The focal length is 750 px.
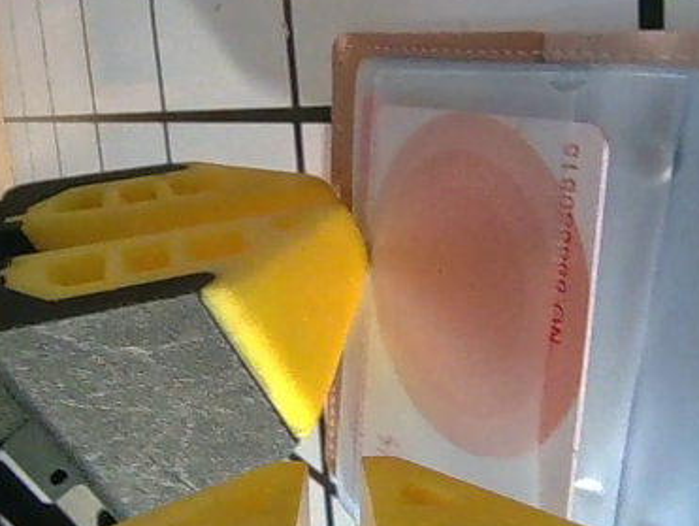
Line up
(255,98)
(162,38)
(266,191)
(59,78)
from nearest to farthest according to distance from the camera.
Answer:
1. (266,191)
2. (255,98)
3. (162,38)
4. (59,78)

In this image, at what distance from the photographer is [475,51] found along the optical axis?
124 mm

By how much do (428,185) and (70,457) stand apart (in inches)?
2.92

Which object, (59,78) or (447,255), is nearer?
(447,255)

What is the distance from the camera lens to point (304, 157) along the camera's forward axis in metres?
0.18

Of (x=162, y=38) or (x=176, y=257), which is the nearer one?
(x=176, y=257)

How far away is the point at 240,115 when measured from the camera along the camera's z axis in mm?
211

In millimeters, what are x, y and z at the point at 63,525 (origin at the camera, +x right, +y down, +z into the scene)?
(-52, 48, 135)

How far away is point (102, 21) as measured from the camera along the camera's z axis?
312 mm

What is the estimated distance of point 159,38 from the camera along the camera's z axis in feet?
0.84

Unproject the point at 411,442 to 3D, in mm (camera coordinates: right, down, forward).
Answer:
(12, 35, 148)

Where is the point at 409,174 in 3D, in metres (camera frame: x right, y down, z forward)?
(0.011, -0.016, 0.132)

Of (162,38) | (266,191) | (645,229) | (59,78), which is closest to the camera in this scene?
(645,229)

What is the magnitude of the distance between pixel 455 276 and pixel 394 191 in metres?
0.02

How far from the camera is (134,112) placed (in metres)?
0.29

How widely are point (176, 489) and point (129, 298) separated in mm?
36

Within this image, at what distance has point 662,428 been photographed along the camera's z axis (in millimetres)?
106

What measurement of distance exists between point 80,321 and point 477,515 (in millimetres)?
65

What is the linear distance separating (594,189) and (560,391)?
32mm

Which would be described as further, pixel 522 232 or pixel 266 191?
pixel 266 191

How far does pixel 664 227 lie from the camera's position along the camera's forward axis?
0.10 meters

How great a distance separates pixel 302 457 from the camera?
0.707 feet

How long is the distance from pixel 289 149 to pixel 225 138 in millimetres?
41
